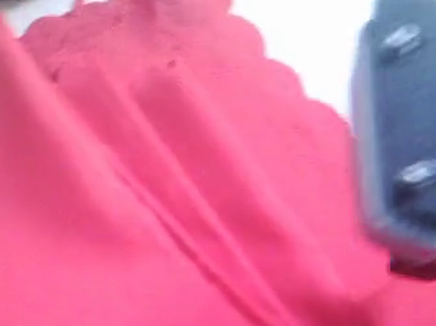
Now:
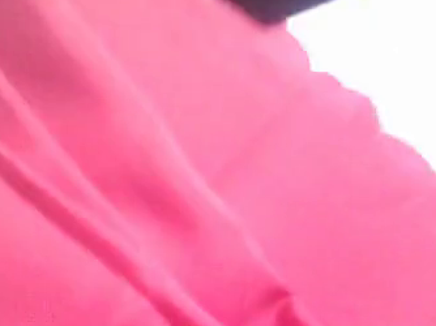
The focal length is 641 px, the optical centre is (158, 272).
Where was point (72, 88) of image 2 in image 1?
[269, 233]
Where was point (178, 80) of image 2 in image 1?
[342, 228]
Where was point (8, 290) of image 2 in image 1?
out of view
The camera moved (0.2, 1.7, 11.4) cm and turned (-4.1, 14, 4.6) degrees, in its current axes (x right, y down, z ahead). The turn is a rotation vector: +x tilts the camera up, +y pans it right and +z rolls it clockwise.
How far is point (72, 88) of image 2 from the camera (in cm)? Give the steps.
Same point in image 1: (269, 233)
Lens distortion: small
Without the rotation = (269, 233) rotated by (4.1, -14, -4.6) degrees = (106, 185)
Parallax in y = 185 - 88 = 97 px
Pixels from centre = 185 - 272 = -87 px
Depth = (focal length * move down - pixels from centre * move ahead) / parallax = (641 * 1.7 - (-87) * 11.4) / 97 = (1089.7 - (-991.8)) / 97 = 2081.5 / 97 = 21.5 cm
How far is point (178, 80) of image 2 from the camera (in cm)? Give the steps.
Same point in image 1: (342, 228)
Lens distortion: small
Without the rotation = (342, 228) rotated by (4.1, -14, -4.6) degrees = (176, 176)
Parallax in y = 176 - 80 = 96 px
Pixels from centre = 176 - 272 = -96 px
Depth = (focal length * move down - pixels from centre * move ahead) / parallax = (641 * 1.7 - (-96) * 11.4) / 96 = (1089.7 - (-1094.4)) / 96 = 2184.1 / 96 = 22.8 cm
